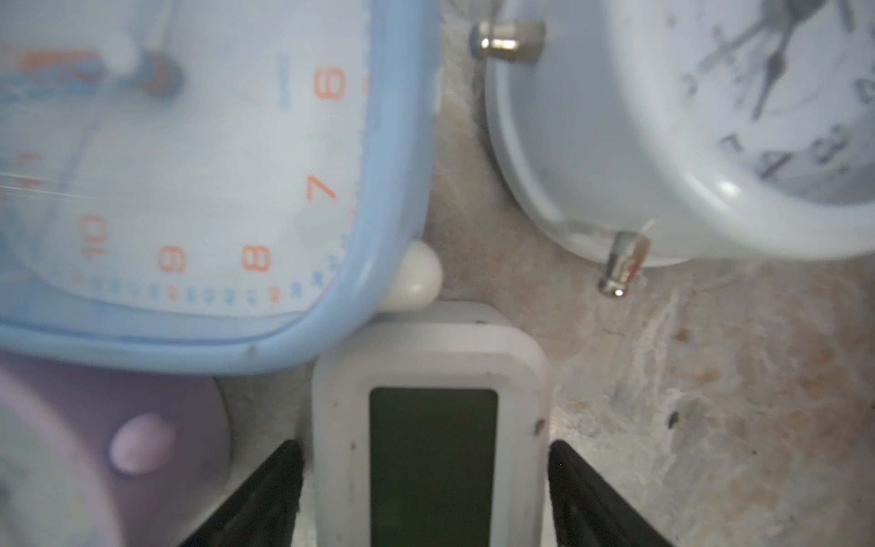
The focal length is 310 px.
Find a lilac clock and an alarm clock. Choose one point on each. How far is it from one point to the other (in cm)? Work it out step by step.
Lilac clock: at (71, 450), depth: about 5.8 cm
Alarm clock: at (430, 426), depth: about 6.8 cm
Offset in the image plane: about 6.9 cm
Depth offset = 6.8 - 5.8 = 1.0 cm
Distance = sqrt(offset in the image plane^2 + depth offset^2) = sqrt(6.9^2 + 1.0^2) = 7.0 cm
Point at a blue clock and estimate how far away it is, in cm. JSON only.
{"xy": [188, 165], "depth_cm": 5.3}
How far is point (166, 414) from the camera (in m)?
0.074
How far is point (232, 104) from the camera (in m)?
0.052
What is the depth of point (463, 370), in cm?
6.6
